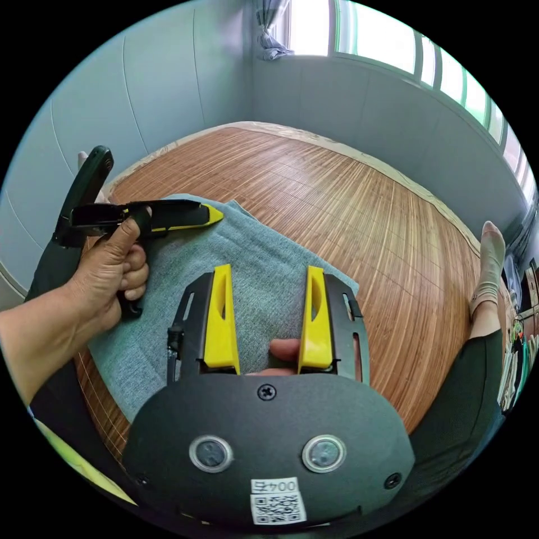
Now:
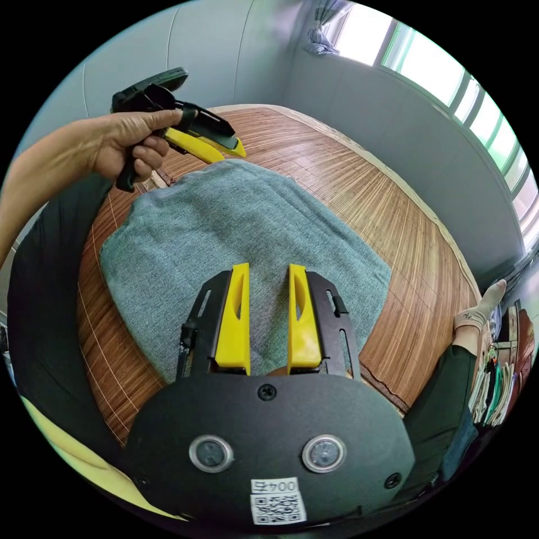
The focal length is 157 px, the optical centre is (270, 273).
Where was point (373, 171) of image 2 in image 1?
[345, 162]
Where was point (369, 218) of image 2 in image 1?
[339, 217]
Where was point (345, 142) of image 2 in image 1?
[311, 140]
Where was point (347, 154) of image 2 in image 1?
[314, 151]
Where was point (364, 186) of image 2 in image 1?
[332, 181]
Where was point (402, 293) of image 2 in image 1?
[392, 306]
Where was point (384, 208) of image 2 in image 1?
[361, 200]
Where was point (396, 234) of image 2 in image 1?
[378, 228]
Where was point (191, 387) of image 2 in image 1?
on the gripper
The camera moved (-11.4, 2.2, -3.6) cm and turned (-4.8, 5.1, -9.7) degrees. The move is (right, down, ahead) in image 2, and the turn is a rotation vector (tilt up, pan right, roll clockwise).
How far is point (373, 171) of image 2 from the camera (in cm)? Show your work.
Match in image 1: (345, 162)
Lens distortion: too large to triangulate
Estimated depth ≈ 46.3 cm
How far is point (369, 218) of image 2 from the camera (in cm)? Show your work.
Match in image 1: (339, 217)
Lens distortion: too large to triangulate
Estimated depth ≈ 33.5 cm
